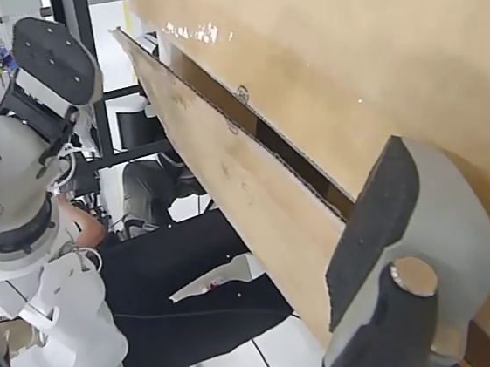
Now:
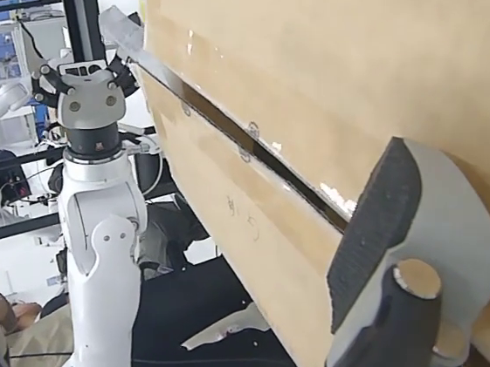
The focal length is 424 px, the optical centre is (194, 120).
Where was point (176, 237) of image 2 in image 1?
[161, 195]
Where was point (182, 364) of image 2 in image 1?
[169, 318]
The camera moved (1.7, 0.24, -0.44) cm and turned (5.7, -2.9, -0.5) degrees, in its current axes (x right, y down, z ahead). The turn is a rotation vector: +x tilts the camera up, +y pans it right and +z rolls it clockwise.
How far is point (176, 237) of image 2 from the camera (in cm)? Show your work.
In image 1: (161, 195)
Lens distortion: small
With the camera's turn undone = (161, 195) rotated by (-5.7, 2.9, 0.5) degrees = (181, 239)
Parallax in x = 181 - 176 = 5 px, too small to triangulate
Depth by eye ≈ 135.0 cm
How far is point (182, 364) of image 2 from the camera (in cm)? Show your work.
In image 1: (169, 318)
Lens distortion: small
With the camera's turn undone = (169, 318) rotated by (-5.7, 2.9, 0.5) degrees = (188, 371)
Parallax in y = 371 - 364 = 7 px, too small to triangulate
Depth by eye ≈ 76.1 cm
